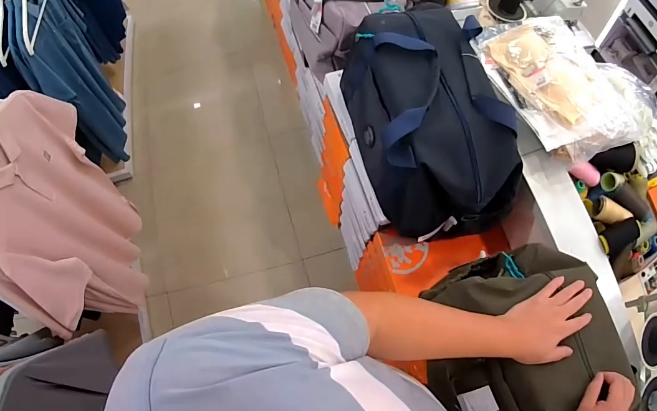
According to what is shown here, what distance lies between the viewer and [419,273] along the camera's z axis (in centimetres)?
86.2

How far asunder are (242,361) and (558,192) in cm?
75.1

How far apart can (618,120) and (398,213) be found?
54.2 centimetres

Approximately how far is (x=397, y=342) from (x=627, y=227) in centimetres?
64.6

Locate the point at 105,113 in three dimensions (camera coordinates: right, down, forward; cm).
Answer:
(-78.9, -30.4, 116.9)

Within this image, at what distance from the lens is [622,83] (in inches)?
31.01

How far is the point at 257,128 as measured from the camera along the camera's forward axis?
1788mm

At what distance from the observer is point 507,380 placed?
514mm

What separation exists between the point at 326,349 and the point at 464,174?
0.47 metres

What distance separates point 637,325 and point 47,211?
1.29 m

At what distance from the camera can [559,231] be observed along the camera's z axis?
675 mm

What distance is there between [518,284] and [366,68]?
49.5 cm

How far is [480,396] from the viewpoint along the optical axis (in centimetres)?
55.9

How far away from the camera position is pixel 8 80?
72.3cm

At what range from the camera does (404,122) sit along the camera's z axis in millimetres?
616

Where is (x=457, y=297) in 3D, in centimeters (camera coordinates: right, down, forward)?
(20.9, 15.4, 59.7)

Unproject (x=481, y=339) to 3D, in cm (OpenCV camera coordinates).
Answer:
(19.6, 17.8, 45.0)

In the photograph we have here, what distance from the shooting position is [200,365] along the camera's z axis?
0.18 meters
